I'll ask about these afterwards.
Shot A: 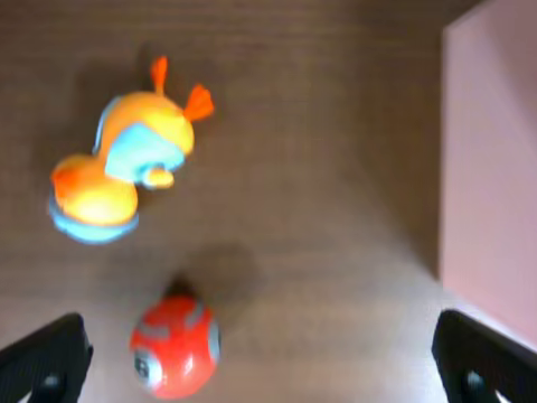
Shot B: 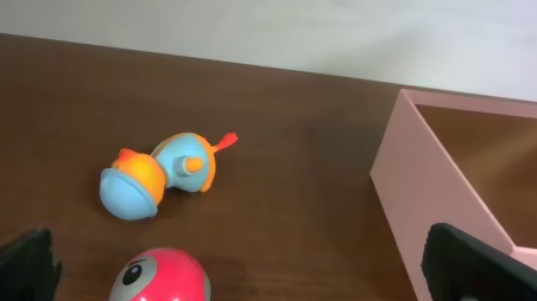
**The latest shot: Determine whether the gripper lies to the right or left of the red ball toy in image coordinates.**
Right

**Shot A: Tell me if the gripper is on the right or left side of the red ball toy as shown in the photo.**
Right

